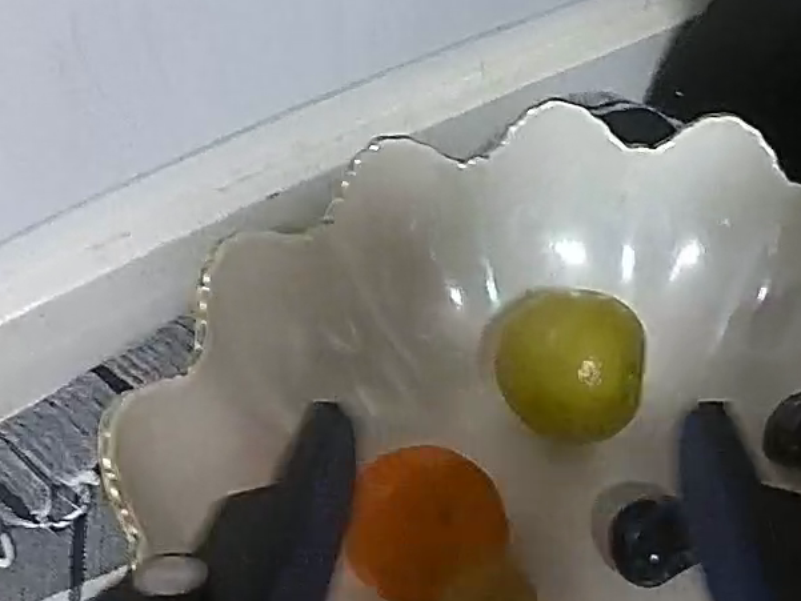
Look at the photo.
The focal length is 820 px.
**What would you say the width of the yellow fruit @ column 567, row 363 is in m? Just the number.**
0.05

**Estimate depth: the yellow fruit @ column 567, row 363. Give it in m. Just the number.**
0.24

